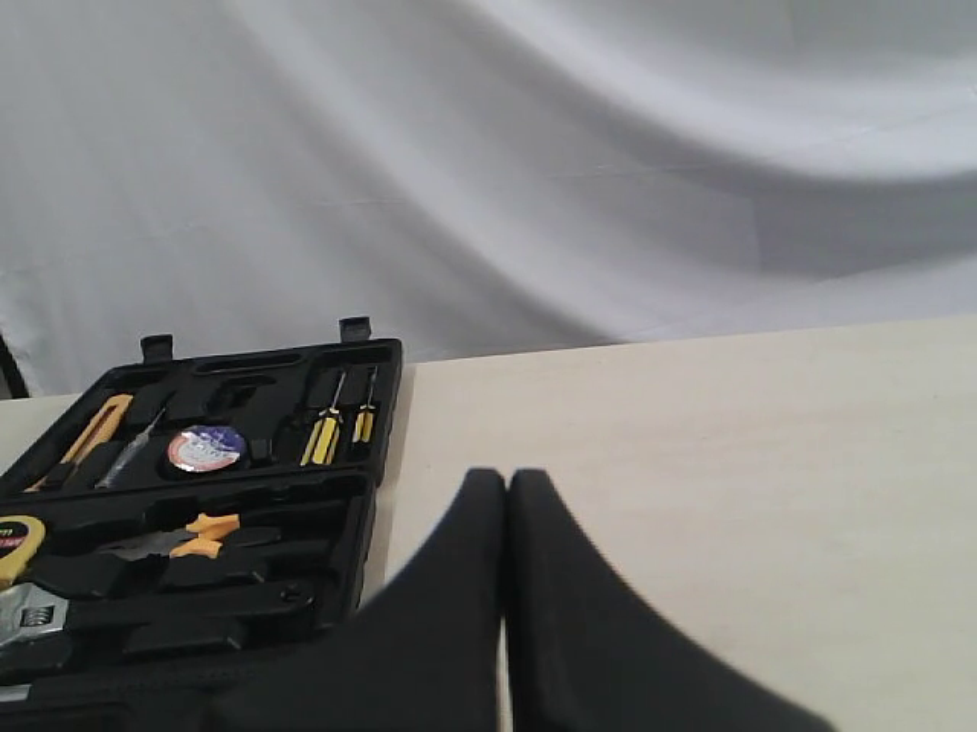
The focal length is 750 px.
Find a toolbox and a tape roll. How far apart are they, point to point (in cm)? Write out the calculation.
Toolbox: at (368, 520), depth: about 45.9 cm
Tape roll: at (206, 449), depth: about 53.9 cm
Gap across the image: about 13.2 cm
Depth gap = 53.9 - 45.9 = 8.0 cm
Total distance = sqrt(gap across the image^2 + depth gap^2) = sqrt(13.2^2 + 8.0^2) = 15.4 cm
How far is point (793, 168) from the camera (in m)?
0.975
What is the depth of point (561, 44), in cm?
97.1
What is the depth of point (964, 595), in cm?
37.9
